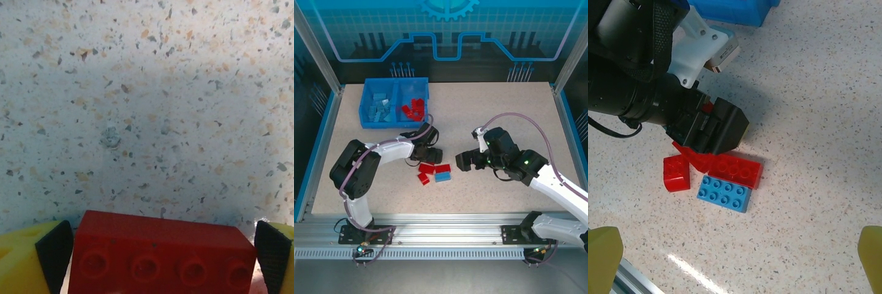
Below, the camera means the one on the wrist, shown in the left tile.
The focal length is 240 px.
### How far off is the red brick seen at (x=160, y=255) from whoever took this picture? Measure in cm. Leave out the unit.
8.0

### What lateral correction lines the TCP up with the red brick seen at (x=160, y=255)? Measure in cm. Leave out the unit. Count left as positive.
0.1

